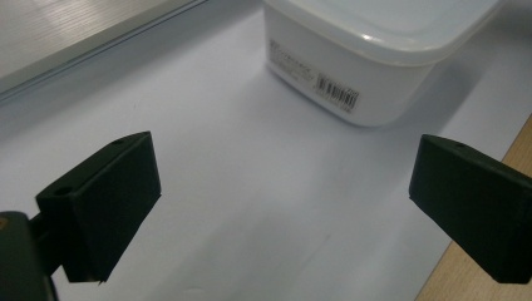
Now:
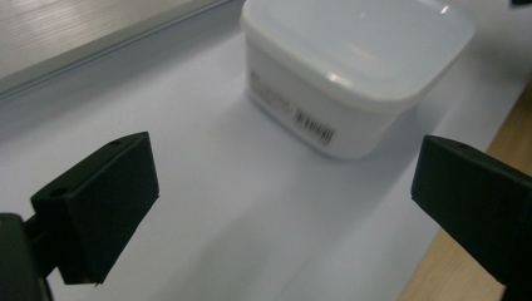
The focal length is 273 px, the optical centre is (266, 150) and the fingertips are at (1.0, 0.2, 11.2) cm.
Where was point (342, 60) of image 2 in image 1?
[364, 16]
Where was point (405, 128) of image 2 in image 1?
[438, 93]
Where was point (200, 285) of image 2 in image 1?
[215, 264]
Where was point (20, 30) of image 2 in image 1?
[40, 23]
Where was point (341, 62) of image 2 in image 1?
[364, 17]
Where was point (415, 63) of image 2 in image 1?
[447, 13]
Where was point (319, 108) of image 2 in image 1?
[341, 71]
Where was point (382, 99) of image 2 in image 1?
[410, 50]
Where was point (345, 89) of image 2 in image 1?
[369, 44]
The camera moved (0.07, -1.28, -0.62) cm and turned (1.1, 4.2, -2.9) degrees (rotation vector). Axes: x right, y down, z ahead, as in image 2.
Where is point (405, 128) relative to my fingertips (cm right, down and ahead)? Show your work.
Same point in image 1: (438, 93)
Lens distortion: small
Without the rotation = (438, 93) rotated by (-1.1, -4.2, 2.9) degrees = (413, 109)
Parallax in y = 109 − 128 = -19 px
Pixels from centre = 109 − 150 = -41 px
Depth = (focal length × move down − pixels from centre × move ahead) / parallax = (273 × (-1.28) − (-41) × (-0.62)) / (-19) = (-349.44 − 25.42) / (-19) = -374.86 / (-19) = 19.7 cm
Right of the camera ≈ 10.2 cm
Down from the camera ≈ -1.6 cm
From the fingertips = (right, down, depth) − fingertips = (10.2, -1.6, 19.7) − (1.0, 0.2, 11.2) = (9.2, -1.8, 8.5) cm
Would the fingertips close on that exact spot? no
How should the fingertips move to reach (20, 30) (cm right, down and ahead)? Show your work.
Same point in image 1: (40, 23)
Lens distortion: small
Without the rotation = (40, 23) rotated by (-1.1, -4.2, 2.9) degrees = (14, 9)
Parallax in y = 9 − 30 = -21 px
Pixels from centre = 9 − 150 = -141 px
Depth = (focal length × move down − pixels from centre × move ahead) / parallax = (273 × (-1.28) − (-141) × (-0.62)) / (-21) = (-349.44 − 87.42) / (-21) = -436.86 / (-21) = 20.8 cm
Right of the camera = (x − centre x) × depth / focal length = (20 − 266) × 20.8 / 273 = -18.7 cm
Down from the camera = (y − centre y) × depth / focal length = (30 − 150) × 20.8 / 273 = -9.1 cm
From the fingertips = (right, down, depth) − fingertips = (-18.7, -9.1, 20.8) − (1.0, 0.2, 11.2) = (-19.7, -9.3, 9.6) cm
Would the fingertips close on that exact spot? no
